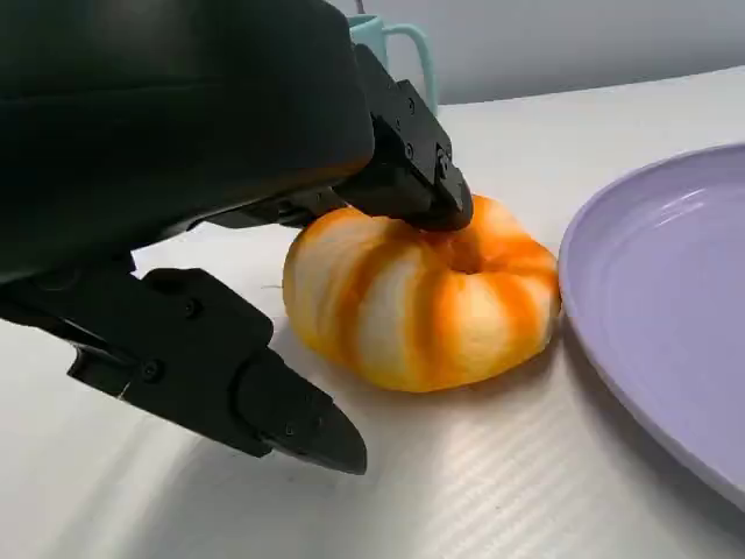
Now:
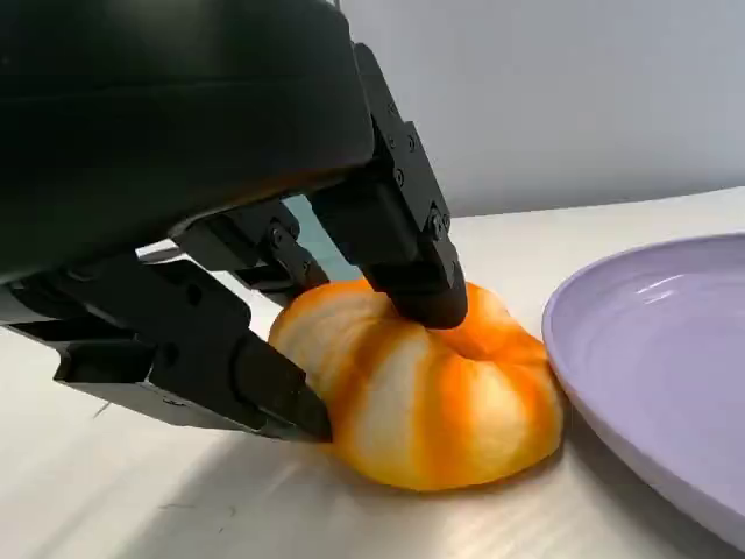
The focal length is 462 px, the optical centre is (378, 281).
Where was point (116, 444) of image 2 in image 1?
hidden
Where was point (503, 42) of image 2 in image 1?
out of view
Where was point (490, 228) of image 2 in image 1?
[508, 122]
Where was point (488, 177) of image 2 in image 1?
[505, 57]
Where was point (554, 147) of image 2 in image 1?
[583, 18]
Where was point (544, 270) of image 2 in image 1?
[569, 181]
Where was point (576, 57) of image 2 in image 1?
out of view
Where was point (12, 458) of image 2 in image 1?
[68, 410]
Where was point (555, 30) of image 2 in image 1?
out of view
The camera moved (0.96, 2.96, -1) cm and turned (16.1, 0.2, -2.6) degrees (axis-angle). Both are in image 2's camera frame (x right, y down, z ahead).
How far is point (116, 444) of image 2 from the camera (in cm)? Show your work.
In image 1: hidden, so can't triangulate
Estimated depth ≈ 18.1 cm
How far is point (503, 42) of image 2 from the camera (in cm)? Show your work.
In image 1: out of view, so can't triangulate
Estimated depth ≈ 41.4 cm
